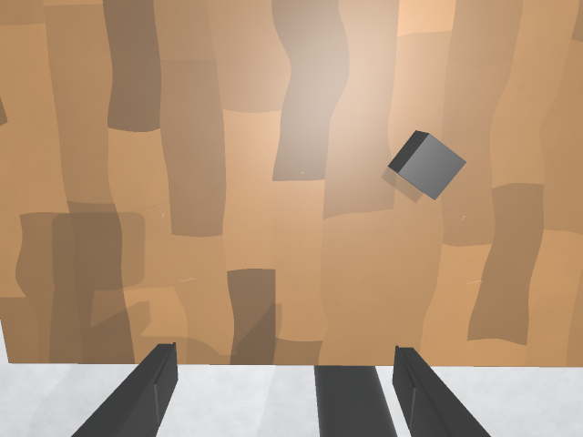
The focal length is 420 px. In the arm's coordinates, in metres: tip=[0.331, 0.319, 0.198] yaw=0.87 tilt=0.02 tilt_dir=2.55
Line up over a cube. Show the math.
Cube: at (426, 164)
Going straight down, the gripper lands at: (288, 215)
Error right in the image ~ 0.090 m
Error up in the image ~ 0.045 m
Image right, in the arm's axes = (cos(yaw), sin(yaw)) = (cos(0.87), sin(0.87)) = (0.645, 0.764)
Image up, in the arm's axes = (-sin(yaw), cos(yaw)) = (-0.764, 0.645)
Move = error right * image right + error up * image up = 0.090 * (0.645, 0.764) + 0.045 * (-0.764, 0.645) = (0.024, 0.098) m
New position = tip + move = (0.331, 0.319) + (0.024, 0.098) = (0.355, 0.417) m
Distance to move = sqrt(0.024**2 + 0.098**2) = 0.101 m
Lined up to begin with (within 0.02 m)? 0.101 >= 0.02, so no
